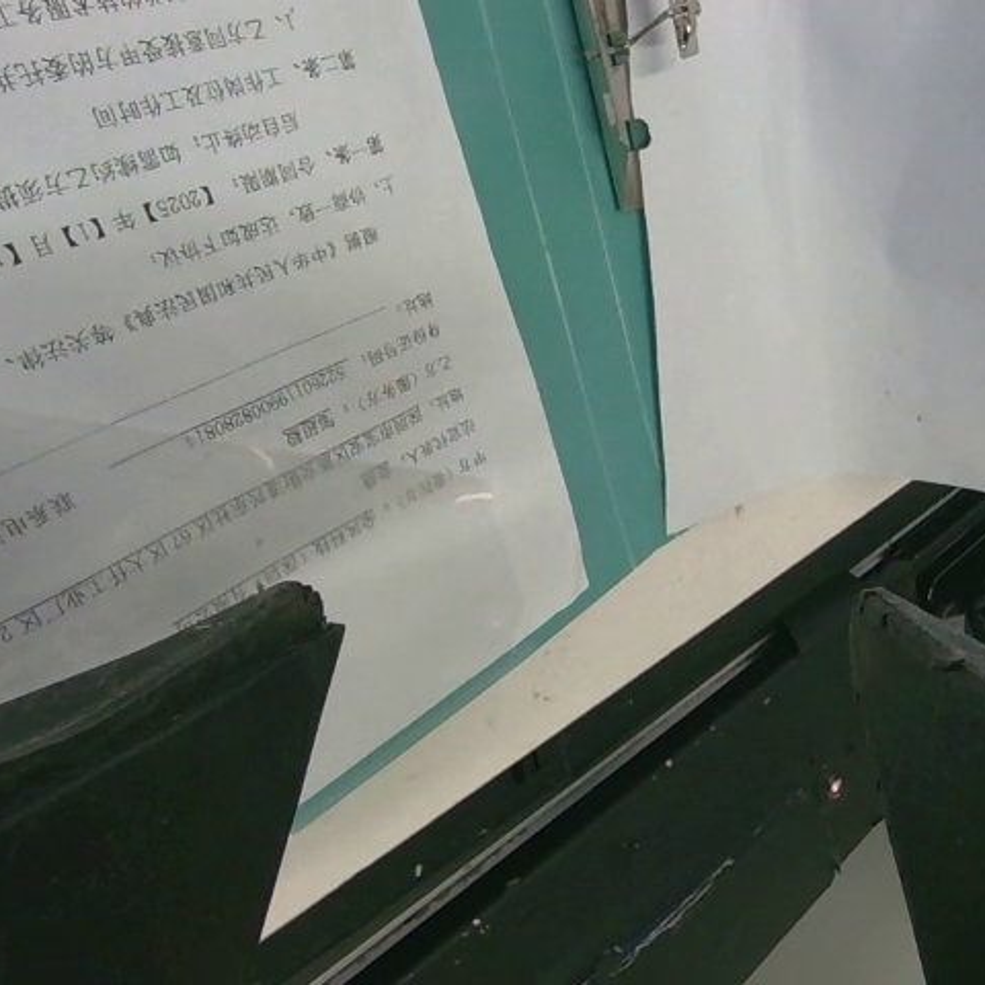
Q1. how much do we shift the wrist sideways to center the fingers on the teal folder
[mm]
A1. left 9 mm

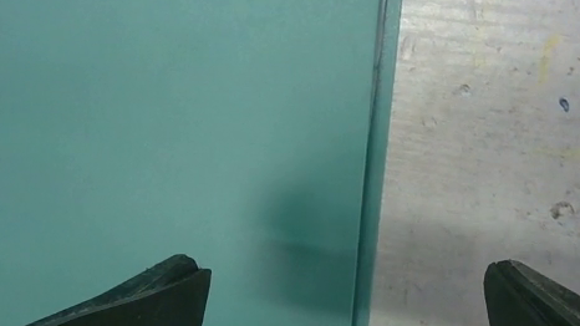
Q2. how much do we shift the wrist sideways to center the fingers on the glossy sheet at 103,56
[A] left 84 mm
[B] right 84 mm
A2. A

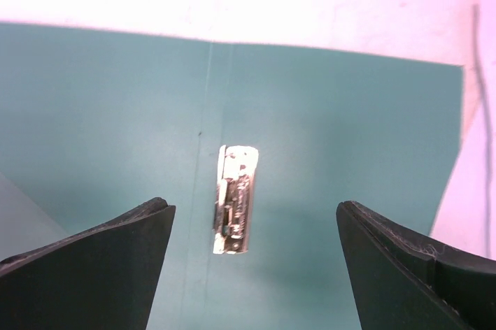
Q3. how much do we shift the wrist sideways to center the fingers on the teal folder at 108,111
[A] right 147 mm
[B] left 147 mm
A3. B

